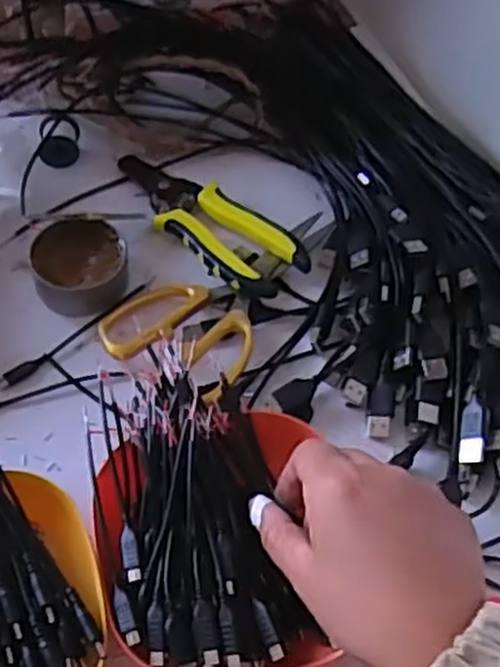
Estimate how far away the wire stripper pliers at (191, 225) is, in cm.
53.6
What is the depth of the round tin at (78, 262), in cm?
52.0
